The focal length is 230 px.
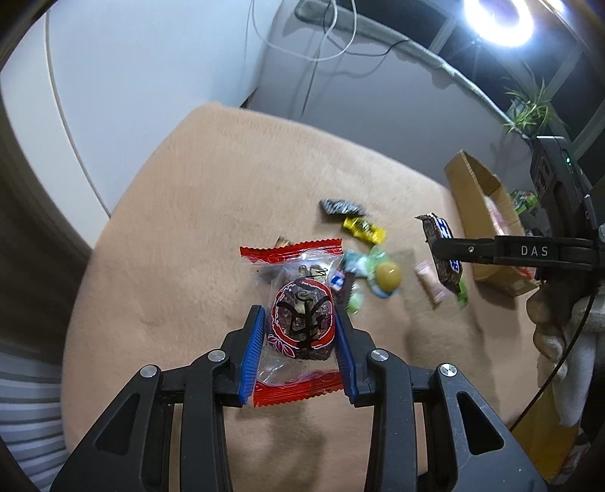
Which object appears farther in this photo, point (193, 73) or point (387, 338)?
point (193, 73)

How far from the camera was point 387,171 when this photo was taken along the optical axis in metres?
0.300

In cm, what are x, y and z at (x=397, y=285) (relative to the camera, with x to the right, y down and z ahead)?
(9.5, 3.2, 20.1)

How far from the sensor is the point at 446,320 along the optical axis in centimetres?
21.3

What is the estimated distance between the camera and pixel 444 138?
594 millimetres

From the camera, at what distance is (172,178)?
19.9 centimetres

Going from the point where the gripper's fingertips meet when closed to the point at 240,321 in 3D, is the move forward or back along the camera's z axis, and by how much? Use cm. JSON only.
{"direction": "forward", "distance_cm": 3.0}

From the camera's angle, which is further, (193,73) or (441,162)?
(441,162)

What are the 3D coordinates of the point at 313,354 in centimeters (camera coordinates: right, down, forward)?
(0.8, 4.8, 9.9)

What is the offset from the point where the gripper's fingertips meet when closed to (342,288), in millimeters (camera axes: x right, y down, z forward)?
(36, -5, 49)

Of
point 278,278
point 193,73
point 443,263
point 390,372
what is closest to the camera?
point 390,372

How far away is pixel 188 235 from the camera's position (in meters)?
0.179

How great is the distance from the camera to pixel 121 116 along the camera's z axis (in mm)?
131

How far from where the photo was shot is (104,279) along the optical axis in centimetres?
13.8

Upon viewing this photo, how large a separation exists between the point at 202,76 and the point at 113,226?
9.52 inches

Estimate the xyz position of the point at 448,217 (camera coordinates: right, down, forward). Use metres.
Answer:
(0.237, -0.052, 0.301)

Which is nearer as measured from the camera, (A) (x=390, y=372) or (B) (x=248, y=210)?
(A) (x=390, y=372)

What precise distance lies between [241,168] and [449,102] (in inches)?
27.19

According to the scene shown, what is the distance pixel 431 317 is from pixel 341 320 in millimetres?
169

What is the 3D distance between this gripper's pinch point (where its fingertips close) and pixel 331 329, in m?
0.033

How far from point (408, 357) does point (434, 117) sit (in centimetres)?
71.5

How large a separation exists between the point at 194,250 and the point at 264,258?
0.285 feet

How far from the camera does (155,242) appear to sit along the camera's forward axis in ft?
0.548

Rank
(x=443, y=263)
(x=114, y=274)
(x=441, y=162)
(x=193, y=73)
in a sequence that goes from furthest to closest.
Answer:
(x=441, y=162), (x=193, y=73), (x=443, y=263), (x=114, y=274)

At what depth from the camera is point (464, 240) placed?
0.152m

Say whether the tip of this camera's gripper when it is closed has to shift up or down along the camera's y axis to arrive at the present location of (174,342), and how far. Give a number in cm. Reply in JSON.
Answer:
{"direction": "down", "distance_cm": 3.1}

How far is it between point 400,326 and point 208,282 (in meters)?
0.175
